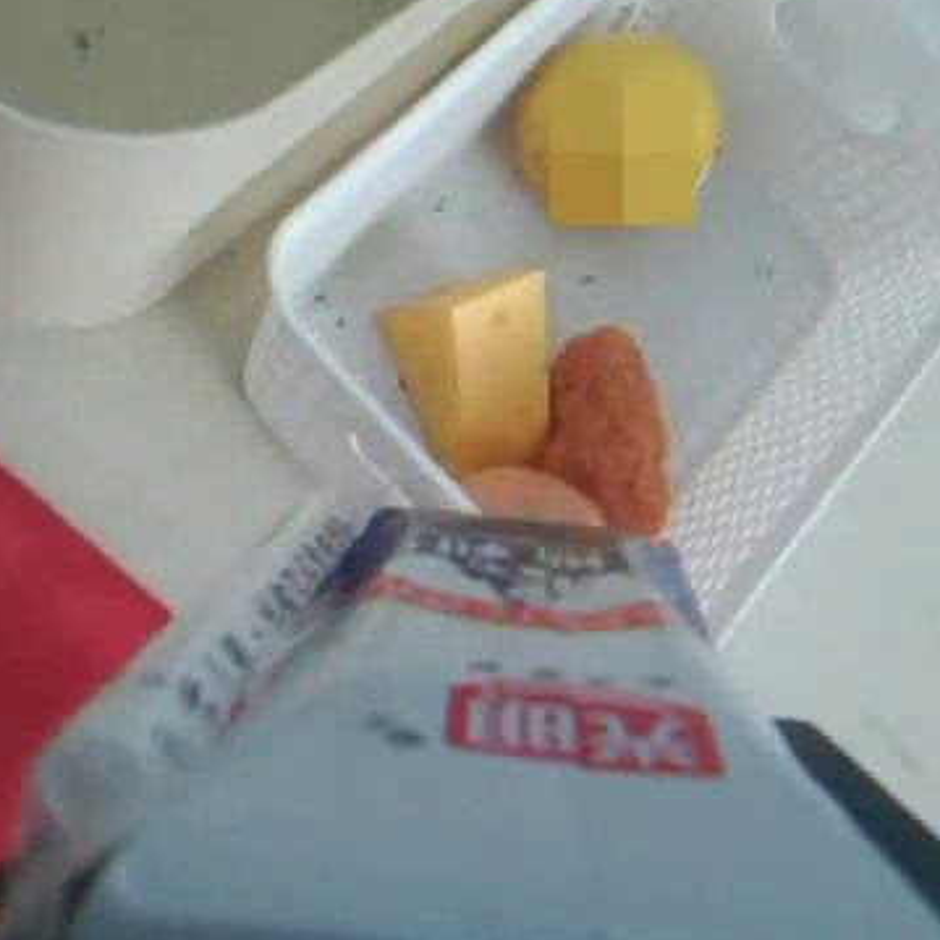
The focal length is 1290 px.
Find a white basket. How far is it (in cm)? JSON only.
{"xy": [867, 202], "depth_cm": 43.8}
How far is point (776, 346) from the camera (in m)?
0.449
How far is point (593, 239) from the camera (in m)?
0.433
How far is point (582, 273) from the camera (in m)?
0.429
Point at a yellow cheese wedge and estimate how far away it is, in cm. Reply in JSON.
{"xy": [472, 346], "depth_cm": 36.7}
